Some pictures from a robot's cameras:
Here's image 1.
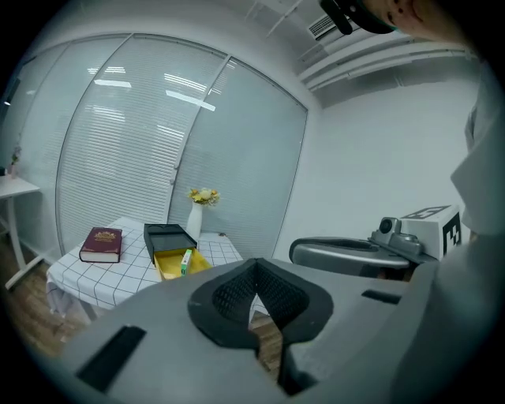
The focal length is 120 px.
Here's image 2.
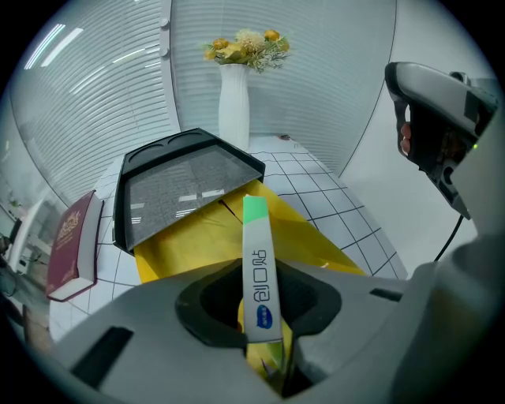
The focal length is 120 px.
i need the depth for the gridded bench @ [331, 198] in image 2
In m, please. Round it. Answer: 0.25
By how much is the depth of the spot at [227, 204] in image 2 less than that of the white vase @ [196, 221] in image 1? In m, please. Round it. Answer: 0.50
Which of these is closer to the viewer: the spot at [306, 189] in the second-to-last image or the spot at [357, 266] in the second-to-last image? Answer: spot at [357, 266] in the second-to-last image
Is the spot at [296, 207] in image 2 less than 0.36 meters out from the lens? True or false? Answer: true
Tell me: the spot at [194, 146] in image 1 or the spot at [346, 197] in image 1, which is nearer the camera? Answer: spot at [194, 146] in image 1
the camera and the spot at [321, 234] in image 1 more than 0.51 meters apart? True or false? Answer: true
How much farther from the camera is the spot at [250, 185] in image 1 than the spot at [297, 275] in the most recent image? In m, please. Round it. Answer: 0.97
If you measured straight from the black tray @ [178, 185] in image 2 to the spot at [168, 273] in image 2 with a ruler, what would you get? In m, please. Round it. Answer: 0.12
